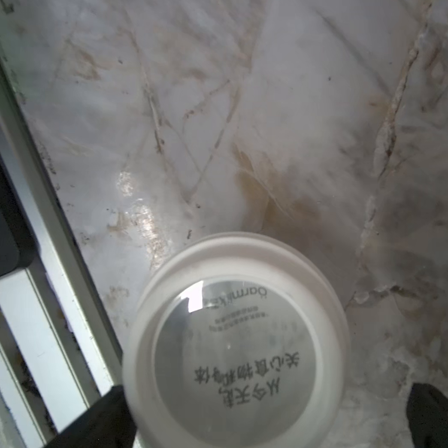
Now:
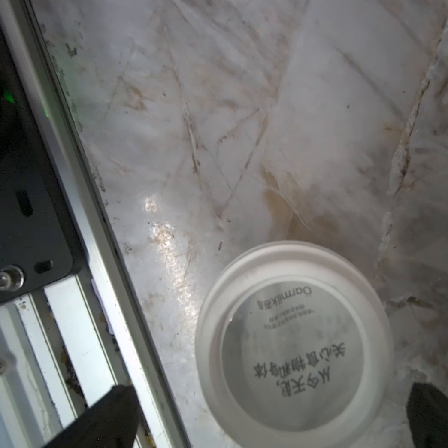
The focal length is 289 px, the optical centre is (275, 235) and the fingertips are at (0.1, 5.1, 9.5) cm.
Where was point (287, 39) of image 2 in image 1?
out of view
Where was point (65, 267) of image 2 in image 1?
[12, 260]
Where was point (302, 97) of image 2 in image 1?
[279, 67]
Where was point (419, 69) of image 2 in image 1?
[407, 37]
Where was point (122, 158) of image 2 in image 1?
[74, 136]
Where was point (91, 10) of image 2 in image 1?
out of view
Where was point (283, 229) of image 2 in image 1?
[258, 215]
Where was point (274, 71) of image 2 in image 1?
[246, 36]
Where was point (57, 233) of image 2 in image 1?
out of view
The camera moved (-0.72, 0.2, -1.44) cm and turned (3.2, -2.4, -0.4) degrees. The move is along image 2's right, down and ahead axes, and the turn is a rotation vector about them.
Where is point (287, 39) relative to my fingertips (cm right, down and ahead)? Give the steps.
Same point in image 1: out of view, so can't triangulate
Depth by eye ≈ 17.3 cm
Right of the camera ≈ 0.7 cm
Down from the camera ≈ -10.9 cm
From the fingertips = (right, down, depth) - fingertips = (0.7, -10.9, 17.3) - (0.1, 5.1, 9.5) = (0.6, -16.0, 7.8) cm
Between the fingers? no
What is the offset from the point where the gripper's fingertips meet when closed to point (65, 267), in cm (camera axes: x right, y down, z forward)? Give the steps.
Same point in image 1: (12, 260)
Lens distortion: small
Corrected for the turn = (12, 260) rotated by (-3.2, 2.4, 0.4) degrees = (32, 273)
Shift in x = 32 - 65 = -33 px
Pixels from centre = 32 - 275 = -243 px
Depth = (focal length · move right - pixels from centre · move ahead) / shift = (289 · (-0.72) - (-243) · (-1.44)) / (-33) = (-208.08 - 349.92) / (-33) = -558 / (-33) = 16.9 cm
Right of the camera ≈ -12.3 cm
Down from the camera ≈ 1.7 cm
From the fingertips = (right, down, depth) - fingertips = (-12.3, 1.7, 16.9) - (0.1, 5.1, 9.5) = (-12.4, -3.4, 7.4) cm
Between the fingers? no
